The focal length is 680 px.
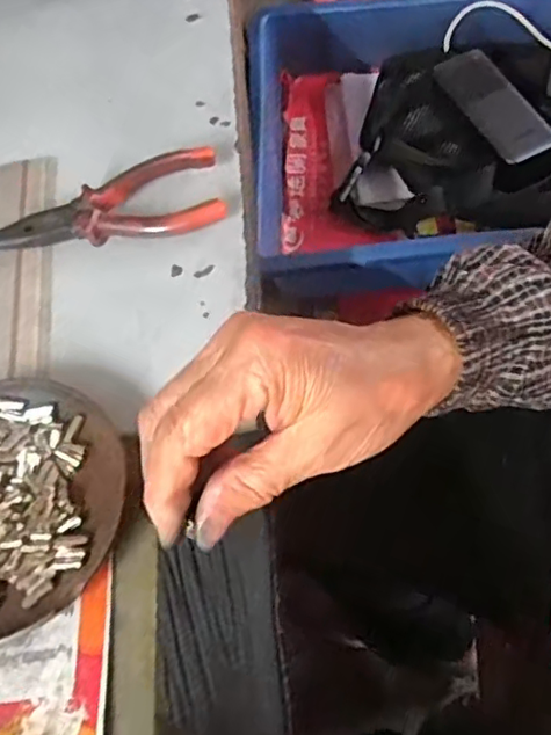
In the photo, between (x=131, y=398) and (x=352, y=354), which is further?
(x=131, y=398)

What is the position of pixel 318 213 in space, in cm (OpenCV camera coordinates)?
(4.2, -14.1, 60.9)

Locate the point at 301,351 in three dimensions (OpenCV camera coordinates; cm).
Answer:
(1.1, -0.6, 24.3)

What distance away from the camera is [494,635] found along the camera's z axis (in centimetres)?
85.0

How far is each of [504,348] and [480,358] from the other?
0.015 m

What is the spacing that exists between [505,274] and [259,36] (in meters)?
0.425

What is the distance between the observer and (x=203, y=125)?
1.454ft

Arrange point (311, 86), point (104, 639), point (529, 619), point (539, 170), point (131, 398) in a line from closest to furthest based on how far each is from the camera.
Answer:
point (104, 639) < point (131, 398) < point (539, 170) < point (311, 86) < point (529, 619)

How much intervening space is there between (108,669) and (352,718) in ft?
2.158

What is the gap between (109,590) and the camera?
0.322 metres

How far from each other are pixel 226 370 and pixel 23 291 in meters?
0.215

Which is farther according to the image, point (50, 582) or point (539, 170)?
point (539, 170)

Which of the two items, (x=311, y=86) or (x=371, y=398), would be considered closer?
(x=371, y=398)

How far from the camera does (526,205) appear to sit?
533mm

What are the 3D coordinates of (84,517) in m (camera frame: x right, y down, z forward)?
(-0.083, 0.066, 0.330)

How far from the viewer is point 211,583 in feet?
1.014

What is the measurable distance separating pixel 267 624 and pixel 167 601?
4.4cm

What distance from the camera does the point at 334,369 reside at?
25.0cm

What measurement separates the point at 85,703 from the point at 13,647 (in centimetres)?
4.2

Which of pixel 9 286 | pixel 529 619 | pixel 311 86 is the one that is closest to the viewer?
pixel 9 286

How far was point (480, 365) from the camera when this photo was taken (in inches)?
11.06

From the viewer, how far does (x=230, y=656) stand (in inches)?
11.71

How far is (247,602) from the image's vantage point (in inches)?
12.03
